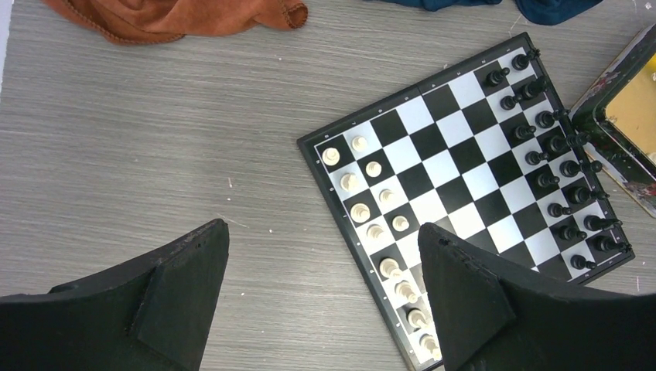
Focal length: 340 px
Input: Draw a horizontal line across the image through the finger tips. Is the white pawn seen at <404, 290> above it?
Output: No.
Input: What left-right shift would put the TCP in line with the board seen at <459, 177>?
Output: Right by 0.143 metres.
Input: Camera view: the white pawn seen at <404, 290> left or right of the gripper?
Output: Right.
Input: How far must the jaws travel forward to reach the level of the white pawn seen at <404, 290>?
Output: Roughly 0.056 metres.
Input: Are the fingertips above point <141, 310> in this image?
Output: Yes.
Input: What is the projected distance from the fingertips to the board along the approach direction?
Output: Roughly 0.155 metres.
